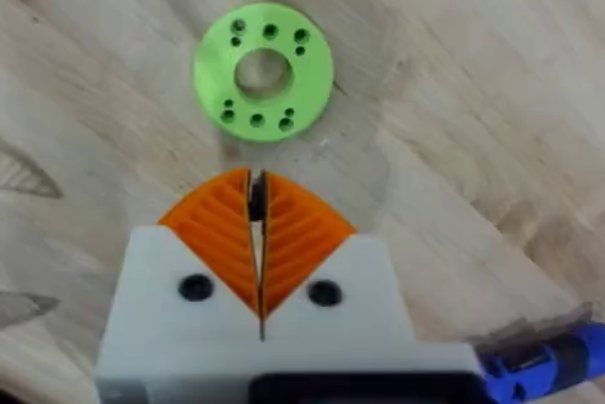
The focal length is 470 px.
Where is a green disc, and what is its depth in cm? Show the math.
Position in the image: (263, 26)
Edge pixels: (193, 72), (332, 72)
Span in pixels = 332 - 193 = 139 px
Real span ≈ 8.7 cm
Depth = focal length × real span / span in pixels = 470 × 8.7 / 139 = 29.4 cm
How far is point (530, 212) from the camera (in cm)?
36.2
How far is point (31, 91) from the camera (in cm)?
31.3
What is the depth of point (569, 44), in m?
0.306
